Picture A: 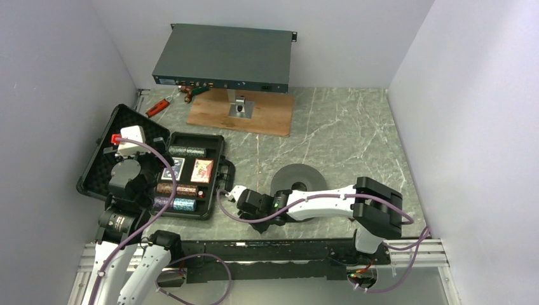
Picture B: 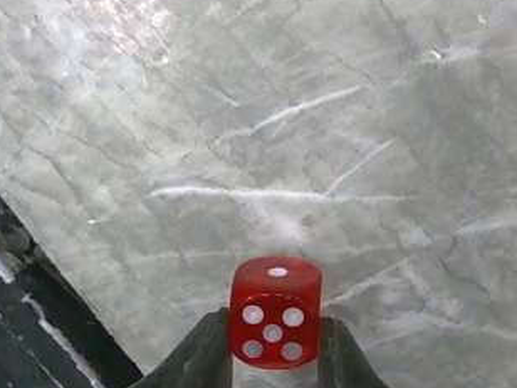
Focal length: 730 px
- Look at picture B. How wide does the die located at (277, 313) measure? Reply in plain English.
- Roughly 1.8 centimetres.
